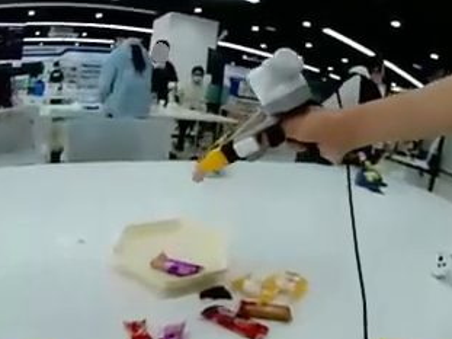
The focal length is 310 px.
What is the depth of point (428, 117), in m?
0.279
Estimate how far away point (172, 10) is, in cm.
494.8
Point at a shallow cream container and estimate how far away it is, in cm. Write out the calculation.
Pixel: (172, 242)
Endpoints: (115, 266), (225, 249)
Size in pixels = √((225 − 115)² + (266 − 249)²) = 111 px
Real size ≈ 20.3 cm
Distance = focal length × real size ÷ size in pixels = 310 × 20.3 ÷ 111 = 56.7 cm
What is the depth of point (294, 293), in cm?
50.4
